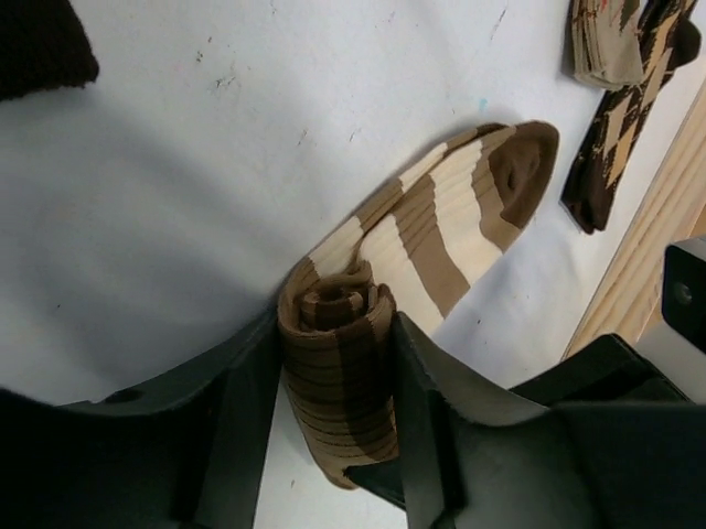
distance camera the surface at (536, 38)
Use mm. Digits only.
209
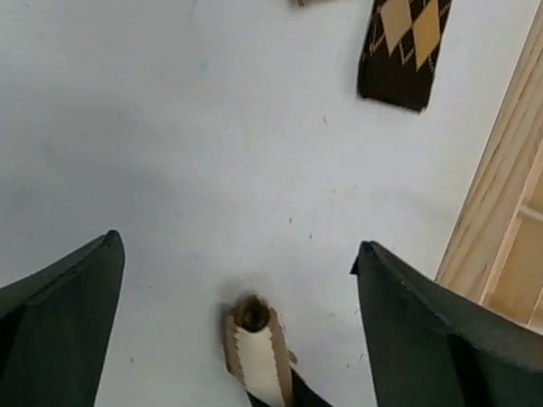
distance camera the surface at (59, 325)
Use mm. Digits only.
103
